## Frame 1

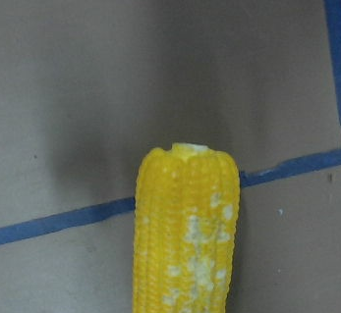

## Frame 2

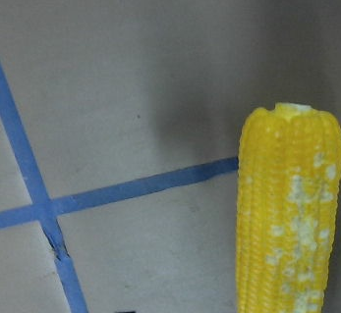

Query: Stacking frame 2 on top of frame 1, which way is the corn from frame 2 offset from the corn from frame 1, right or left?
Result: Right.
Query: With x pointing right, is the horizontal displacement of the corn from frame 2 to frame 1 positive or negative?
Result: Negative.
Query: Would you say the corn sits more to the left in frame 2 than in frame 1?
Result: No.
